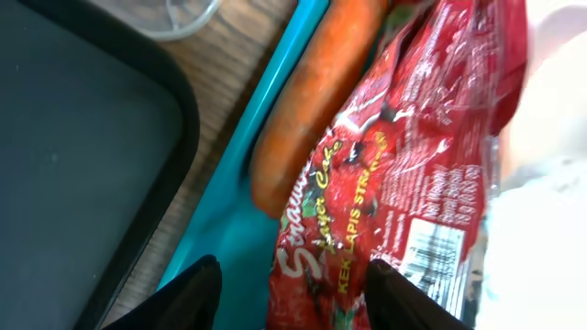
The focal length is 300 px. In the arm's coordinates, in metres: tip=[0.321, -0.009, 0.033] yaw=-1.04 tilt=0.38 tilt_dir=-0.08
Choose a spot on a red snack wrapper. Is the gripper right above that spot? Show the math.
Red snack wrapper: pixel (403, 165)
Going straight down, the gripper lands at: (291, 271)
Gap right in the image ~ 0.042 m
Gap up in the image ~ 0.032 m
Image right, in the arm's axes = (cos(yaw), sin(yaw)) = (cos(-1.04), sin(-1.04)) = (0.506, -0.862)
Image up, in the arm's axes = (-sin(yaw), cos(yaw)) = (0.862, 0.506)
Move = gap right * image right + gap up * image up = 0.042 * (0.506, -0.862) + 0.032 * (0.862, 0.506) = (0.049, -0.020) m
Goal = tip + move = (0.321, -0.009) + (0.049, -0.020) = (0.370, -0.029) m
Distance to move = sqrt(0.049**2 + (-0.020)**2) = 0.053 m
Lined up (within 0.02 m)? 0.053 >= 0.02, so no
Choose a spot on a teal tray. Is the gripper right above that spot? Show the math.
Teal tray: pixel (229, 228)
Going straight down, the gripper lands at: (291, 271)
Gap right in the image ~ -0.019 m
Gap up in the image ~ 0.002 m
Image right, in the arm's axes = (cos(yaw), sin(yaw)) = (cos(-1.04), sin(-1.04)) = (0.506, -0.862)
Image up, in the arm's axes = (-sin(yaw), cos(yaw)) = (0.862, 0.506)
Move = gap right * image right + gap up * image up = -0.019 * (0.506, -0.862) + 0.002 * (0.862, 0.506) = (-0.008, 0.017) m
Goal = tip + move = (0.321, -0.009) + (-0.008, 0.017) = (0.313, 0.008) m
Distance to move = sqrt((-0.008)**2 + 0.017**2) = 0.019 m
Lined up (within 0.02 m)? 0.019 < 0.02, so yes
